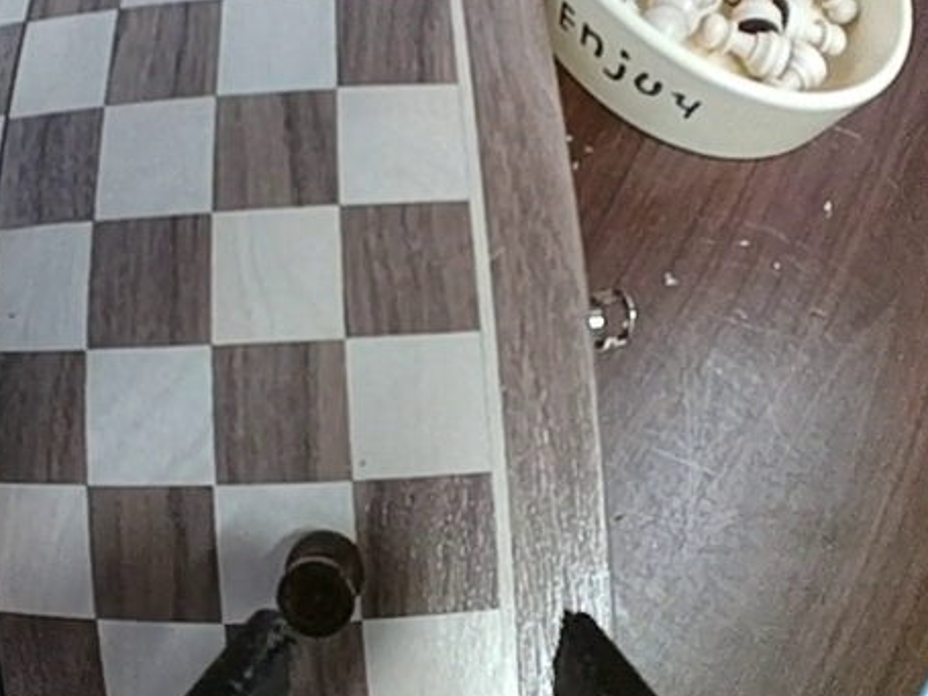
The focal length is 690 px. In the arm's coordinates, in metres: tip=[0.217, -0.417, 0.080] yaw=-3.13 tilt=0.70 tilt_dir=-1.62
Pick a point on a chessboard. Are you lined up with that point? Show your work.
Chessboard: at (182, 258)
Where the gripper would land, going straight down: (413, 594)
Gap right in the picture ~ -0.053 m
Gap up in the picture ~ 0.073 m
Picture right, in the arm's axes = (cos(yaw), sin(yaw)) = (cos(-3.13), sin(-3.13)) = (-1.000, -0.012)
Picture up, in the arm's axes = (-sin(yaw), cos(yaw)) = (0.012, -1.000)
Move = gap right * picture right + gap up * picture up = -0.053 * (-1.000, -0.012) + 0.073 * (0.012, -1.000) = (0.054, -0.072) m
New position = tip + move = (0.217, -0.417) + (0.054, -0.072) = (0.271, -0.489) m
Distance to move = sqrt(0.054**2 + (-0.072)**2) = 0.090 m
Lined up (within 0.02 m)? 0.090 >= 0.02, so no
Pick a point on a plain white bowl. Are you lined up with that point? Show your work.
Plain white bowl: at (680, 96)
Where the gripper would land, going straight down: (413, 594)
Gap right in the picture ~ 0.069 m
Gap up in the picture ~ 0.119 m
Picture right, in the arm's axes = (cos(yaw), sin(yaw)) = (cos(-3.13), sin(-3.13)) = (-1.000, -0.012)
Picture up, in the arm's axes = (-sin(yaw), cos(yaw)) = (0.012, -1.000)
Move = gap right * picture right + gap up * picture up = 0.069 * (-1.000, -0.012) + 0.119 * (0.012, -1.000) = (-0.068, -0.120) m
New position = tip + move = (0.217, -0.417) + (-0.068, -0.120) = (0.149, -0.537) m
Distance to move = sqrt((-0.068)**2 + (-0.120)**2) = 0.138 m
Lined up (within 0.02 m)? 0.138 >= 0.02, so no
